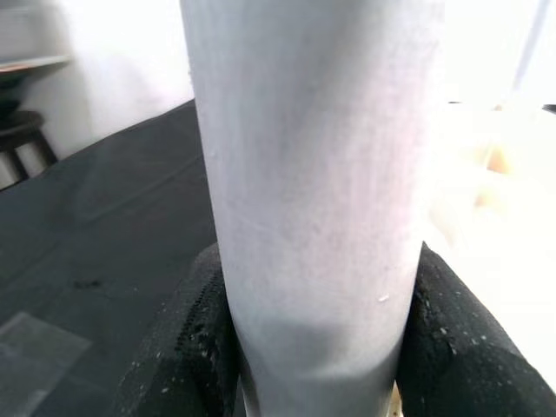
> Find the distance between the surface at (100, 287) and the camera.
Looks like 9.2 inches.
> depth from camera for the leg at pixel (313, 190)
2.0 inches, roughly.
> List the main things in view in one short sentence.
A pale grey tapered cylinder, two black gripper fingers, a dark flat surface and a dark stool-like item are in view.
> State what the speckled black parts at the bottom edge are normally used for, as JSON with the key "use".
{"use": "gripping and holding objects"}
> how far apart the surface at (273, 251) and the leg at pixel (313, 190)
It's about 0.4 inches.
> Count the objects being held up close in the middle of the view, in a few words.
Just one
